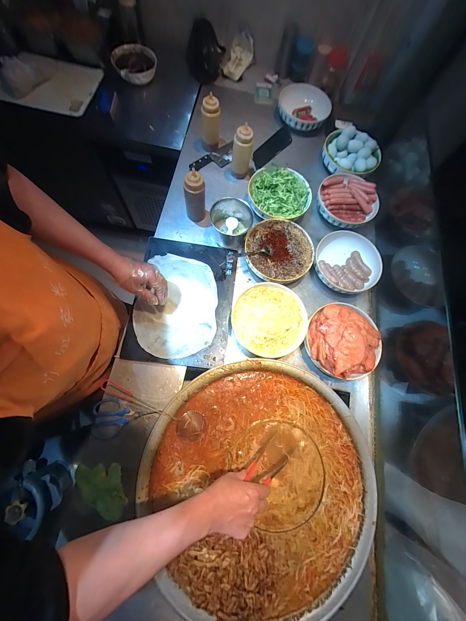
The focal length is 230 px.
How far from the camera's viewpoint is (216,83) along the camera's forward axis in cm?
100.2

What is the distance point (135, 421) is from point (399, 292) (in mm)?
959

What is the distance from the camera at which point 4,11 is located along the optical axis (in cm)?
87.4

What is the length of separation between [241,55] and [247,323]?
116.8 cm

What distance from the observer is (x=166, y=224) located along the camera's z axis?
2.694 feet

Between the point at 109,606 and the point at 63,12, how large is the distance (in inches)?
66.40

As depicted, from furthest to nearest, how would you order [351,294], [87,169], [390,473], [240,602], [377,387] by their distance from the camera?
[87,169] > [390,473] > [351,294] > [377,387] > [240,602]

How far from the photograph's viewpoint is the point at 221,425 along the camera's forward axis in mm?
614

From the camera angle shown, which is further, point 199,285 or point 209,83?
point 209,83

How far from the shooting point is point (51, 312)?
0.319m

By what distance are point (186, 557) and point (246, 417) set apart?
1.021 feet

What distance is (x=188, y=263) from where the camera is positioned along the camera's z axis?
75.6 centimetres

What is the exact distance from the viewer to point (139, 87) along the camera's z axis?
937 mm

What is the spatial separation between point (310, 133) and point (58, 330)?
3.894 feet

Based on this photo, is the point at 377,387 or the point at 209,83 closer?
the point at 377,387

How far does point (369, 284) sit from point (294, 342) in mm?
332

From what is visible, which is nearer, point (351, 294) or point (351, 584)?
point (351, 584)

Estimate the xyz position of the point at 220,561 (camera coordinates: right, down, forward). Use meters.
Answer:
(-0.027, 0.545, 0.505)

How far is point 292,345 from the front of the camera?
68.1cm

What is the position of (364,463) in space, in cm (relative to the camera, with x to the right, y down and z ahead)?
(34.6, 40.4, 61.3)

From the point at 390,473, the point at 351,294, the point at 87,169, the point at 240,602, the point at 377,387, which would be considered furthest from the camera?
the point at 87,169

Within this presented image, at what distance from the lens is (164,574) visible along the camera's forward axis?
51.3cm

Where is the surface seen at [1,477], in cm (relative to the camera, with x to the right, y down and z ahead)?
(-23.5, 16.9, 23.6)
